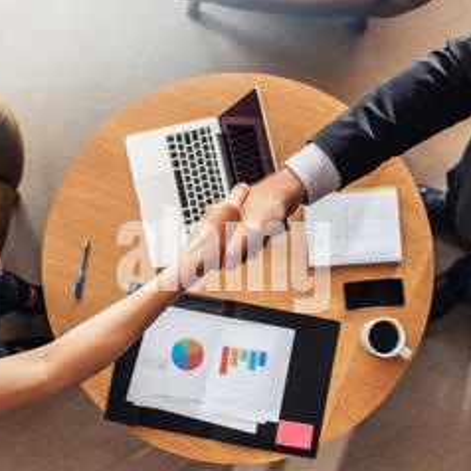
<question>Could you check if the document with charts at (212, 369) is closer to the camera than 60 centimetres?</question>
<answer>No</answer>
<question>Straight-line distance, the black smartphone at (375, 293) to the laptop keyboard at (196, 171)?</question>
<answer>504 millimetres</answer>
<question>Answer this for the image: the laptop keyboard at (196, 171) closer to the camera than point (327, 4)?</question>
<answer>Yes</answer>
